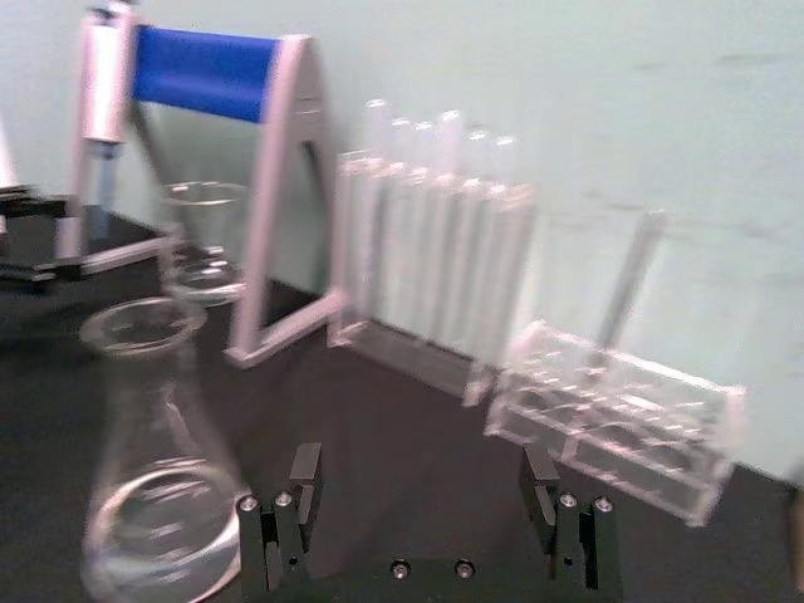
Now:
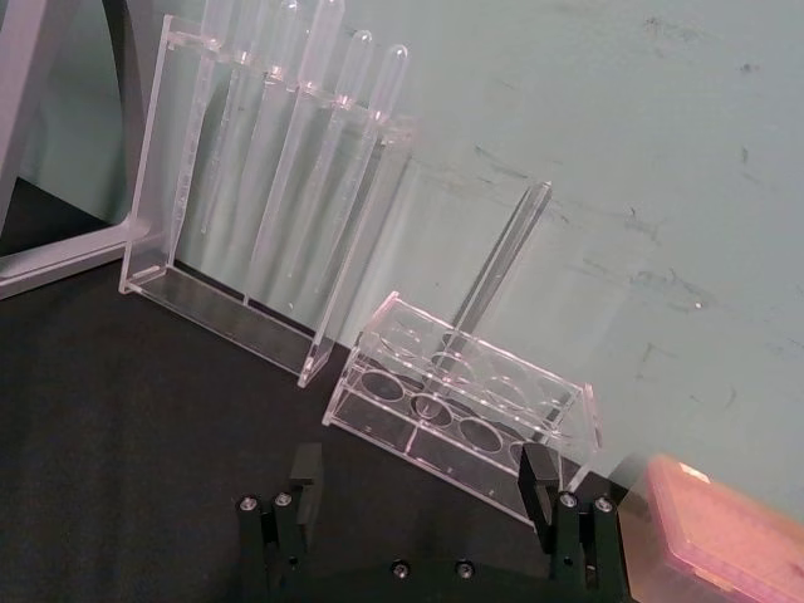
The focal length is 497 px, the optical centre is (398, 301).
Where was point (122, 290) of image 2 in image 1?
[330, 345]
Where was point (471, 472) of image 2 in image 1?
[625, 472]
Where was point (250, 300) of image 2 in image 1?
[426, 341]
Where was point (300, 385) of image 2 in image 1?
[466, 404]
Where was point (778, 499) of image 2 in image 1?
out of view
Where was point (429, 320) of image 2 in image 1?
[569, 342]
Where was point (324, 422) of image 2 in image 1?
[486, 433]
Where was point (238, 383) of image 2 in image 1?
[422, 407]
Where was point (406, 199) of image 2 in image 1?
[537, 244]
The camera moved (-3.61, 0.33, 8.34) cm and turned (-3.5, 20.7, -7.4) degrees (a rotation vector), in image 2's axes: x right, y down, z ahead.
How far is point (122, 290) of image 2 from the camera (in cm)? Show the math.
Match in image 1: (330, 345)
Lens distortion: small
Without the rotation = (330, 345) rotated by (3.5, -20.7, 7.4) degrees = (125, 295)
Disparity in y = 295 - 290 = 5 px, too small to triangulate
Estimated depth ≈ 35.5 cm
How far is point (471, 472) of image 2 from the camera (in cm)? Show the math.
Match in image 1: (625, 472)
Lens distortion: small
Without the rotation = (625, 472) rotated by (3.5, -20.7, 7.4) degrees = (411, 440)
Disparity in x = 411 - 471 = -60 px
Pixels from centre = 411 - 398 = 13 px
Depth = (focal length · move right - pixels from centre · move ahead) / disparity = (497 · (-3.61) - 13 · 8.34) / (-60) = (-1794.17 - 108.42) / (-60) = -1902.59 / (-60) = 31.7 cm
